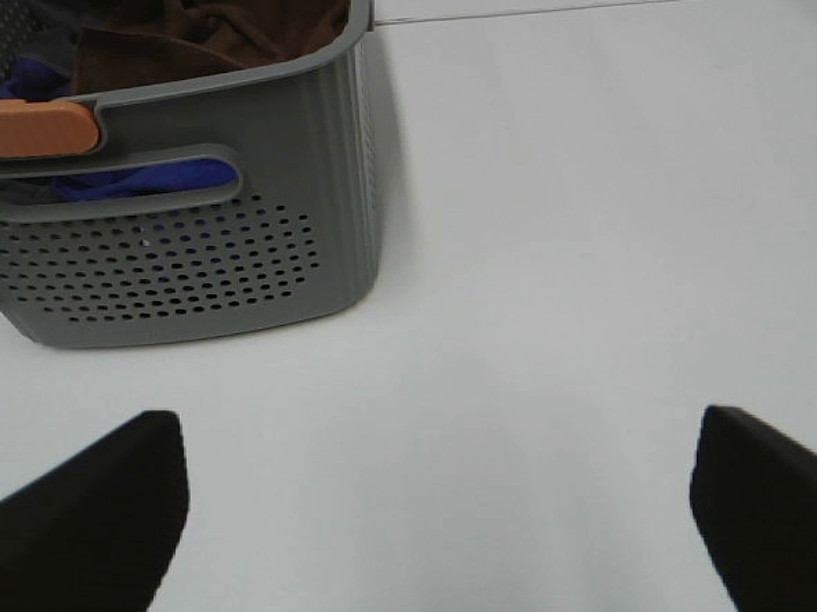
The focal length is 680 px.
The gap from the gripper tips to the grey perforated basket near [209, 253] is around 28.4cm.
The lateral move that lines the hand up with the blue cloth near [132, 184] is 14.6cm left.
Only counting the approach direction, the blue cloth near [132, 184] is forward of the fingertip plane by 22.9cm.
